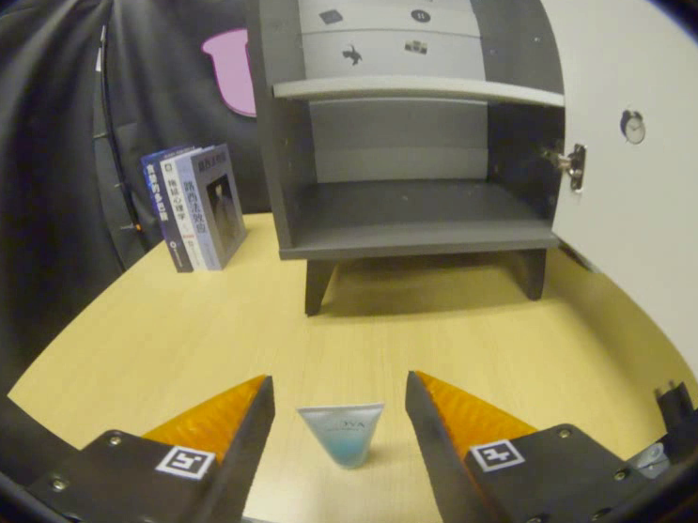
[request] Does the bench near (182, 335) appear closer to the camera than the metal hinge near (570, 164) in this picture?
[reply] no
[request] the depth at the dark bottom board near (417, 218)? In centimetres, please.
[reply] 41.4 centimetres
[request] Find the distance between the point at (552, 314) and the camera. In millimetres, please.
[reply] 381 millimetres
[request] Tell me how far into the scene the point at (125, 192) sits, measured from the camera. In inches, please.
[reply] 26.9 inches
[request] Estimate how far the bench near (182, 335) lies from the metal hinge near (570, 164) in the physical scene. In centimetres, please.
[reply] 58.1 centimetres
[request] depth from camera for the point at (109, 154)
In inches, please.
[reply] 23.9 inches
